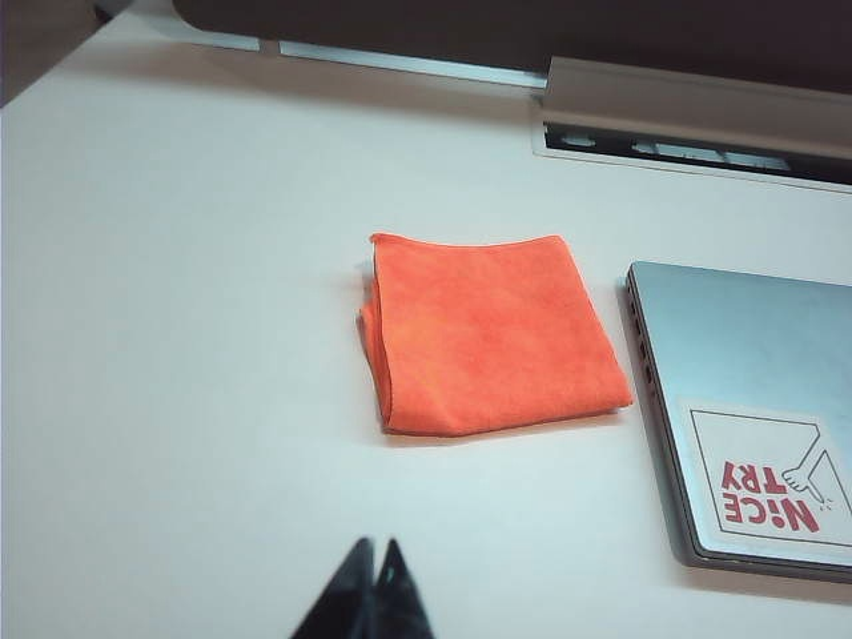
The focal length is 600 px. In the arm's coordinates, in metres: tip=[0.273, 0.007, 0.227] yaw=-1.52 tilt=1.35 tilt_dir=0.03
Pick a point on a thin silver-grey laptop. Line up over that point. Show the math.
Thin silver-grey laptop: at (747, 353)
Where the gripper would land: below the image
Error right in the image ≈ 0.227 m
Error up in the image ≈ 0.243 m
Image right, in the arm's axes = (cos(yaw), sin(yaw)) = (cos(-1.52), sin(-1.52)) = (0.051, -0.999)
Image up, in the arm's axes = (-sin(yaw), cos(yaw)) = (0.999, 0.051)
Move = error right × image right + error up × image up = 0.227 × (0.051, -0.999) + 0.243 × (0.999, 0.051) = (0.254, -0.214) m
Target = tip + move = (0.273, 0.007) + (0.254, -0.214) = (0.527, -0.207) m
Distance to move = √(0.254² + (-0.214)²) = 0.332 m
Lined up already (within 0.02 m)? 0.332 ≥ 0.02, so no
